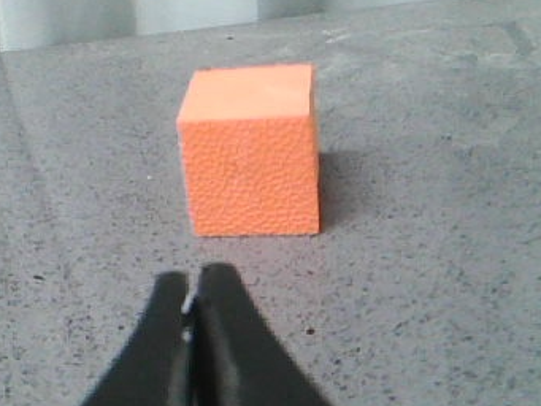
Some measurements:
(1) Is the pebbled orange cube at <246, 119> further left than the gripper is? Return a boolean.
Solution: False
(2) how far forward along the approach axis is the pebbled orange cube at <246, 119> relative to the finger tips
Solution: 21.6 centimeters in the pointing direction.
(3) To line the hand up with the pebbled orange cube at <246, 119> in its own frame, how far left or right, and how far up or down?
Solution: Move the gripper 1.8 centimeters right and 4.9 centimeters down.
